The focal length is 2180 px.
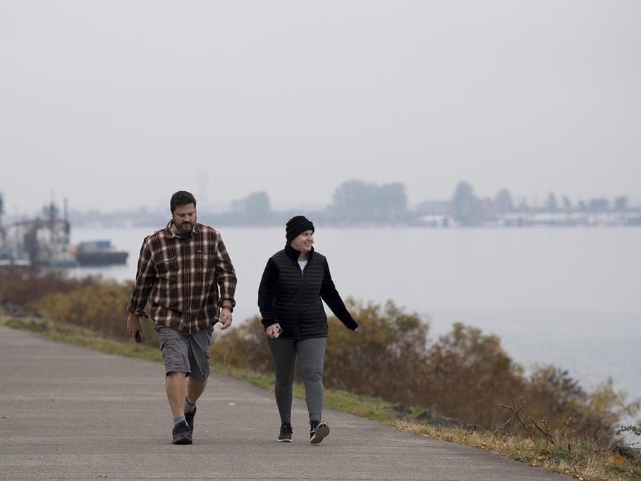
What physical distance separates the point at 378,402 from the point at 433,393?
11880 millimetres

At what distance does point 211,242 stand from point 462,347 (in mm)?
31563

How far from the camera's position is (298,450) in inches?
685

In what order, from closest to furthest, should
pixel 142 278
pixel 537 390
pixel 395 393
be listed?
pixel 142 278 → pixel 395 393 → pixel 537 390

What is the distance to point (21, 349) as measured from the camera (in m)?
36.6

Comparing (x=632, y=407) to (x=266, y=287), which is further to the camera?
(x=632, y=407)

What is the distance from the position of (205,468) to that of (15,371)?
14.9 meters

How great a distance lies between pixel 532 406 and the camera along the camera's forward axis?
3604 cm

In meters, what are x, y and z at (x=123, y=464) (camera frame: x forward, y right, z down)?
(15.25, -1.38, 1.57)

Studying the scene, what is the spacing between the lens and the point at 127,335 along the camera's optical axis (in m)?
55.3

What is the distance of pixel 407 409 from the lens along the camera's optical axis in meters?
27.1

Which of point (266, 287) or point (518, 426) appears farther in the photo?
point (518, 426)

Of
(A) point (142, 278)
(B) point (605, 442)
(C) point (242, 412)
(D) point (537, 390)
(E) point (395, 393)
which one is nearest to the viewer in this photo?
(A) point (142, 278)

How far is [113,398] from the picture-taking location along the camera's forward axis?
24.3 metres

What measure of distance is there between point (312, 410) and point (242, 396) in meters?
7.64

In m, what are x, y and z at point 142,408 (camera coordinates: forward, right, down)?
(22.76, -1.86, 1.76)

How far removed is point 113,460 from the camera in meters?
15.6

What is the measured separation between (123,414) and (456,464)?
19.9 feet

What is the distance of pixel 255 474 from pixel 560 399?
34438 millimetres

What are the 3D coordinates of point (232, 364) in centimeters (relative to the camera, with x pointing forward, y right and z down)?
(3975, -161, 226)

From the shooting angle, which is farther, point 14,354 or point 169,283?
point 14,354

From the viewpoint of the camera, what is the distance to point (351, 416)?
23.3 m

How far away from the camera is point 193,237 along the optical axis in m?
17.3
